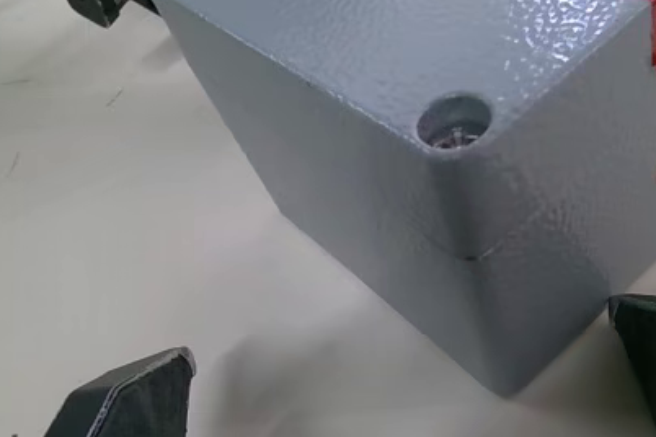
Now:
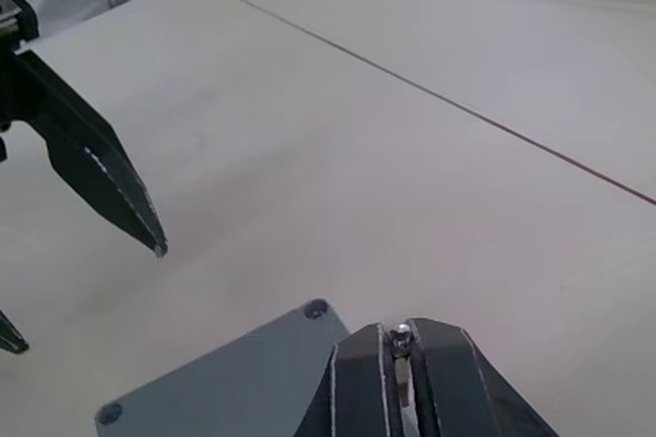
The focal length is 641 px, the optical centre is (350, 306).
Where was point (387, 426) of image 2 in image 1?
on the gripper
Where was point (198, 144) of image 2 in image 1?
out of view
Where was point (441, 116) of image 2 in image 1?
out of view
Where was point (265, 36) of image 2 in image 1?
out of view
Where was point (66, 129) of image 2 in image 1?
out of view
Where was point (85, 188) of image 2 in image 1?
out of view
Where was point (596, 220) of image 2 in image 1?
out of view
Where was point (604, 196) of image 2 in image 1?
out of view
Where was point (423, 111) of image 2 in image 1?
out of view
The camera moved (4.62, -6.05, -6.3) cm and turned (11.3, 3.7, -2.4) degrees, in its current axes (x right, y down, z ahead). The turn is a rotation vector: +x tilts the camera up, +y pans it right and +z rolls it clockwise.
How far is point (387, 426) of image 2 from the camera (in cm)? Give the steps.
Same point in image 1: it moves with the camera, so can't triangulate
Depth ~ 7.2 cm
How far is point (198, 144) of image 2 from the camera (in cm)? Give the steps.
Same point in image 1: out of view, so can't triangulate
Depth ~ 38.0 cm
